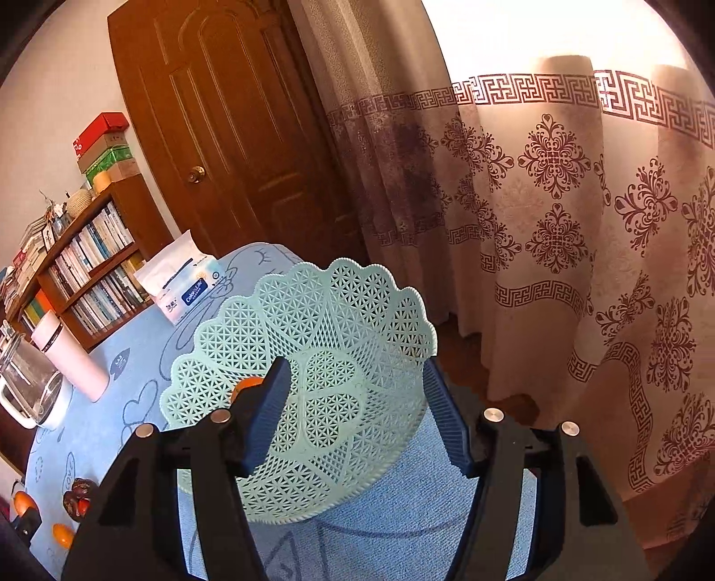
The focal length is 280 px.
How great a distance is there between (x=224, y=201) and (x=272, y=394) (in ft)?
3.774

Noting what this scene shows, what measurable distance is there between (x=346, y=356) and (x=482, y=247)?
51.2cm

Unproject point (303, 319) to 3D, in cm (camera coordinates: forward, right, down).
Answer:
(25.6, -4.8, 2.5)

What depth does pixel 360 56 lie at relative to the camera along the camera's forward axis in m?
0.494

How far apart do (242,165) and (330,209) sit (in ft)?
1.392

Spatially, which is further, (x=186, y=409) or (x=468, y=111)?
(x=468, y=111)

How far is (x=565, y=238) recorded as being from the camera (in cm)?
38.7

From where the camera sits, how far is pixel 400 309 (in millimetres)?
194

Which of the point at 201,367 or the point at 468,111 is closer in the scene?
the point at 201,367

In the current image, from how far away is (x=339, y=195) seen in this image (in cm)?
112.5

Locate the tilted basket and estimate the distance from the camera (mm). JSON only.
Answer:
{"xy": [313, 340], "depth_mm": 246}

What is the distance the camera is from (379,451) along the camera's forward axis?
0.430 ft

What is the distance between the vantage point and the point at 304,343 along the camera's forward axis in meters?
0.248

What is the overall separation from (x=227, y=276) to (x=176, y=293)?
0.307 feet

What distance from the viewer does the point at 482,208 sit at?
530 mm

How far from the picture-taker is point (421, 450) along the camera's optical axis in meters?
0.146

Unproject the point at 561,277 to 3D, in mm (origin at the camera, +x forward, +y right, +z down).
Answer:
(434, 412, -31)
